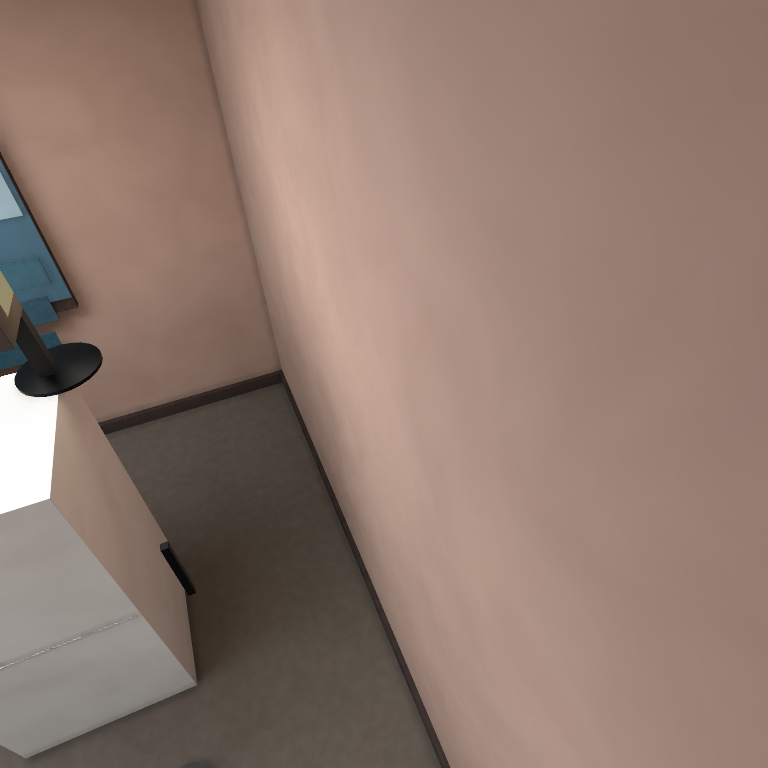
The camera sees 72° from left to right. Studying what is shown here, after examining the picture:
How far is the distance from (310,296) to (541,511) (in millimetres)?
1241

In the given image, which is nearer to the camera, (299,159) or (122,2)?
(299,159)

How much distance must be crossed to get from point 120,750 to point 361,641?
0.997 metres

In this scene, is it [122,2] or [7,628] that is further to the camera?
[122,2]

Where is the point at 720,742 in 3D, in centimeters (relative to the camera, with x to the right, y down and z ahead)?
(29.8, 31.8, 46.5)

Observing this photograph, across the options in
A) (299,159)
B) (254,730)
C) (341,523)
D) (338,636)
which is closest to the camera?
(299,159)

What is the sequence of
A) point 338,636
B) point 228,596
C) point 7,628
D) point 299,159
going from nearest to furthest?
1. point 299,159
2. point 7,628
3. point 338,636
4. point 228,596

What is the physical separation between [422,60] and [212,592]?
247.0cm

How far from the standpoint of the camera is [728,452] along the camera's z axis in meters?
0.367

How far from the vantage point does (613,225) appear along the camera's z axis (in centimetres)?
40.5

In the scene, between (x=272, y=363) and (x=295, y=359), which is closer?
(x=295, y=359)

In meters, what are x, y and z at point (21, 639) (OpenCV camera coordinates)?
(-1.100, 0.775, 1.592)

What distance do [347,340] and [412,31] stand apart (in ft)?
2.809

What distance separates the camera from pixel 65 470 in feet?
4.832

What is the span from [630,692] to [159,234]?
2809mm

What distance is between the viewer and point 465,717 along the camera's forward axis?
1.400 m

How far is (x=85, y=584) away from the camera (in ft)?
5.097

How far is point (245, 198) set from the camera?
2.630 metres

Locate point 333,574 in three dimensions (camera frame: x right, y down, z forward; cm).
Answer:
(-24.3, 91.5, 251.9)

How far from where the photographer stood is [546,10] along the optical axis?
0.405 metres

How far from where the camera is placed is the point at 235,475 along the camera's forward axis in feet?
9.835

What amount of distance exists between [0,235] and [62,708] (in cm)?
198.5

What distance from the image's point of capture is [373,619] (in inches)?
92.50
